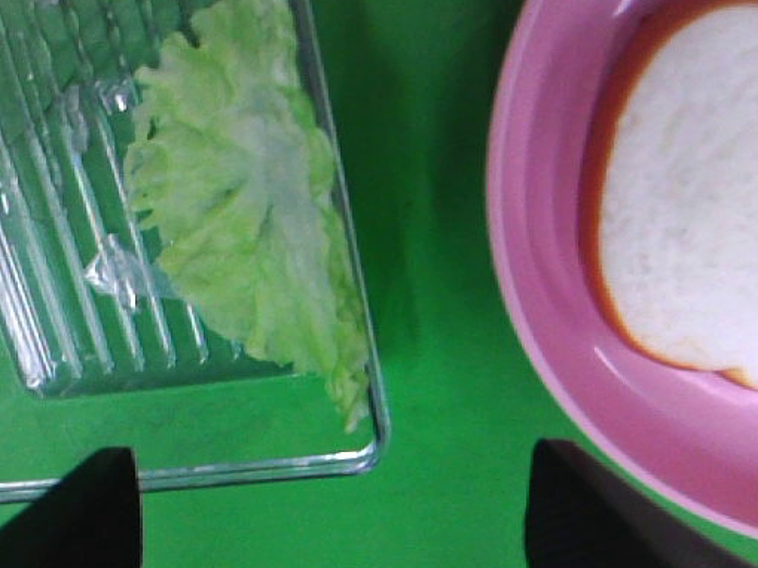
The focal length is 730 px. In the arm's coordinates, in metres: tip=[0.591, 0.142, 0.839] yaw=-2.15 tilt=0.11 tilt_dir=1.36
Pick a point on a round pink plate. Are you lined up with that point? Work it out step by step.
Round pink plate: at (717, 446)
Spot straight below the gripper: (351, 345)
Offset right in the image ≈ 0.102 m
Offset up in the image ≈ -0.039 m
Image right, in the arm's axes = (cos(yaw), sin(yaw)) = (cos(-2.15), sin(-2.15)) = (-0.547, -0.837)
Image up, in the arm's axes = (-sin(yaw), cos(yaw)) = (0.837, -0.547)
Move = offset right * image right + offset up * image up = 0.102 * (-0.547, -0.837) + (-0.039) * (0.837, -0.547) = (-0.088, -0.064) m
New position = tip + move = (0.591, 0.142) + (-0.088, -0.064) = (0.503, 0.078) m
Length of the move = sqrt((-0.088)^2 + (-0.064)^2) = 0.109 m
Lined up (within 0.02 m)? 0.109 >= 0.02, so no
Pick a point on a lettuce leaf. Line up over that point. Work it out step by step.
Lettuce leaf: at (229, 158)
Spot straight below the gripper: (351, 345)
Offset right in the image ≈ -0.038 m
Offset up in the image ≈ 0.034 m
Image right, in the arm's axes = (cos(yaw), sin(yaw)) = (cos(-2.15), sin(-2.15)) = (-0.547, -0.837)
Image up, in the arm's axes = (-sin(yaw), cos(yaw)) = (0.837, -0.547)
Move = offset right * image right + offset up * image up = -0.038 * (-0.547, -0.837) + 0.034 * (0.837, -0.547) = (0.049, 0.013) m
New position = tip + move = (0.591, 0.142) + (0.049, 0.013) = (0.640, 0.155) m
Length of the move = sqrt(0.049^2 + 0.013^2) = 0.051 m
Lined up already (within 0.02 m)? 0.051 >= 0.02, so no
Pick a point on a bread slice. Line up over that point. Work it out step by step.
Bread slice: at (694, 186)
Spot straight below the gripper: (351, 345)
Offset right in the image ≈ 0.080 m
Offset up in the image ≈ 0.035 m
Image right, in the arm's axes = (cos(yaw), sin(yaw)) = (cos(-2.15), sin(-2.15)) = (-0.547, -0.837)
Image up, in the arm's axes = (-sin(yaw), cos(yaw)) = (0.837, -0.547)
Move = offset right * image right + offset up * image up = 0.080 * (-0.547, -0.837) + 0.035 * (0.837, -0.547) = (-0.014, -0.086) m
New position = tip + move = (0.591, 0.142) + (-0.014, -0.086) = (0.577, 0.056) m
Length of the move = sqrt((-0.014)^2 + (-0.086)^2) = 0.087 m
Lined up already (within 0.02 m)? 0.087 >= 0.02, so no
